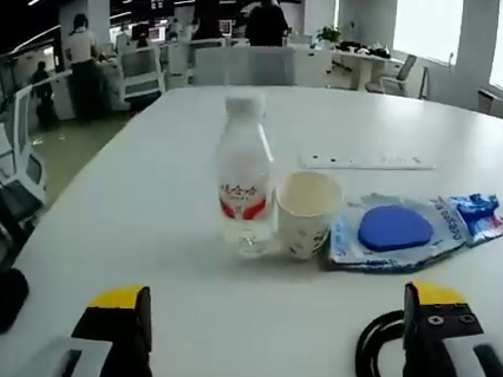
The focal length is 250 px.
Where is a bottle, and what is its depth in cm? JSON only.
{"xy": [242, 156], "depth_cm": 19.8}
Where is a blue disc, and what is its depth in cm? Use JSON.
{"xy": [394, 227], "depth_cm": 29.3}
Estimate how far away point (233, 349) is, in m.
0.178
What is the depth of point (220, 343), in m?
0.182
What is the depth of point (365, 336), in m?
0.182
